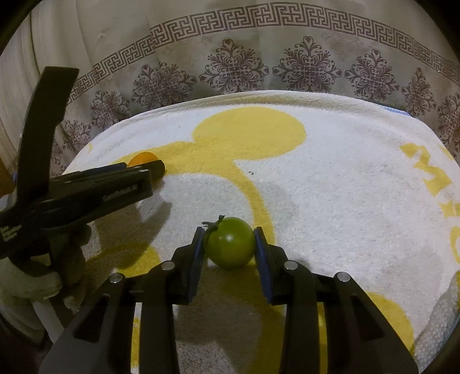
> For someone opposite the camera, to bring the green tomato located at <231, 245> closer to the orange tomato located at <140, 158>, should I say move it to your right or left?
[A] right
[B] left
[A] right
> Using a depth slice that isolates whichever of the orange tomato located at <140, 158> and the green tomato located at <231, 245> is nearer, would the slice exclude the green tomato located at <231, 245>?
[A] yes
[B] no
[B] no
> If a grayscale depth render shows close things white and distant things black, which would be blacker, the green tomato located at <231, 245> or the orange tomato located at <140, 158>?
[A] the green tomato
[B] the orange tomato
[B] the orange tomato
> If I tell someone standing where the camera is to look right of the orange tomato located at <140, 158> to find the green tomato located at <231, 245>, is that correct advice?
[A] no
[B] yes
[B] yes
